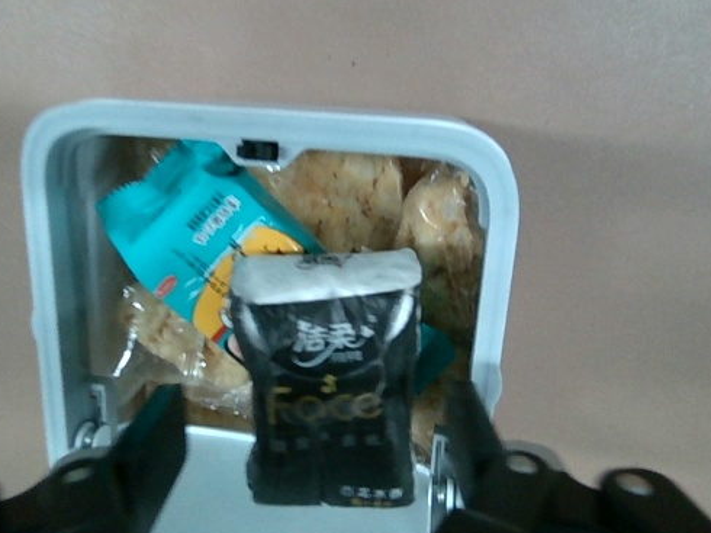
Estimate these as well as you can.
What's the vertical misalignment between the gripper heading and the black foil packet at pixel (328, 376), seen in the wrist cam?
13 mm up.
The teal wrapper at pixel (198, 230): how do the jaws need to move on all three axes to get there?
37 mm to the left / 48 mm up / 16 mm forward.
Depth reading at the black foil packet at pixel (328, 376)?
150 mm.
